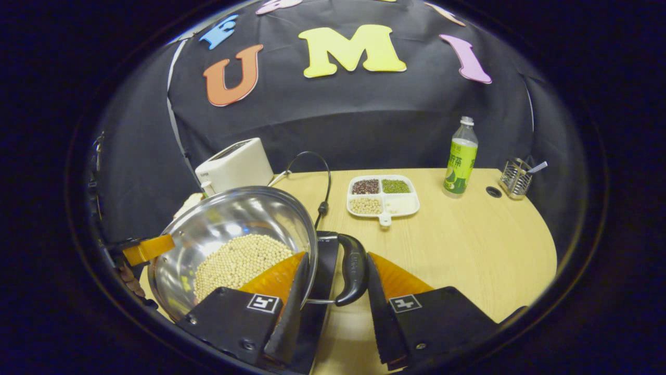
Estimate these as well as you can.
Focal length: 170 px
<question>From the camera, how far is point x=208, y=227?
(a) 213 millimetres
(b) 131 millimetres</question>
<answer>(a)</answer>
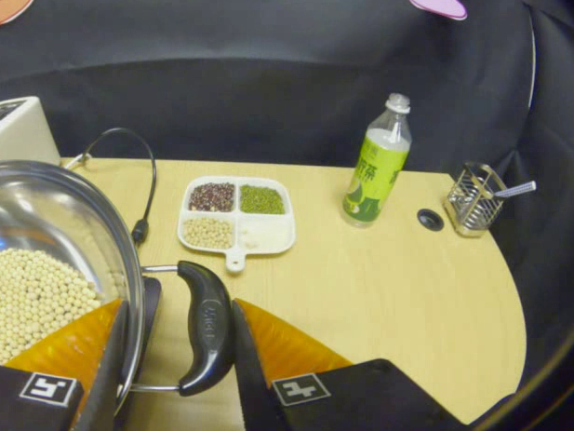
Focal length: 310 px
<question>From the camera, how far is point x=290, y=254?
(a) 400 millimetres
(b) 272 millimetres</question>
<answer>(a)</answer>
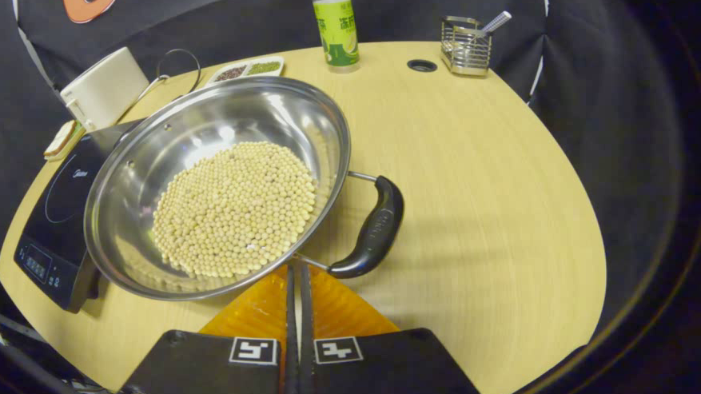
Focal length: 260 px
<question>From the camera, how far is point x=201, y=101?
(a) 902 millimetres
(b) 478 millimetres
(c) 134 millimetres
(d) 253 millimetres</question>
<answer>(d)</answer>
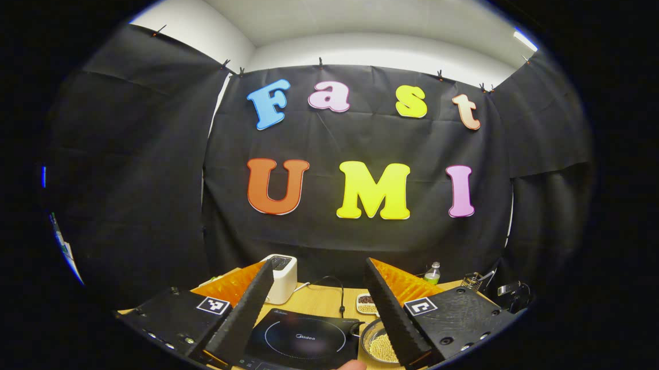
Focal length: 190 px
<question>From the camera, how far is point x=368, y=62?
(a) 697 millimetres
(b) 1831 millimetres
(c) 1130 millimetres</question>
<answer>(c)</answer>
